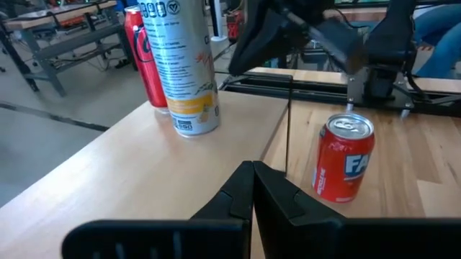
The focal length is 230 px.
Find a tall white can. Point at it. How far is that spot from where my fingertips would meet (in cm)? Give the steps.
Where the fingertips would meet: at (253, 172), depth ≈ 11.0 cm
Tall white can: at (183, 65), depth ≈ 21.6 cm
Forward = object depth − fingertip depth = 21.6 − 11.0 = 10.6 cm
Right of the fingertips ≈ -5.5 cm
Down from the fingertips ≈ -8.1 cm
Total distance = √(forward² + right² + down²) = √(10.6² + (-5.5)² + (-8.1)²) = 14.4 cm
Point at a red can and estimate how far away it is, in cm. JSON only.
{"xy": [144, 53], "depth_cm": 26.2}
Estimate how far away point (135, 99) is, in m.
2.58
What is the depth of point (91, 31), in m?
3.35
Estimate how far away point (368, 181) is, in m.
0.37
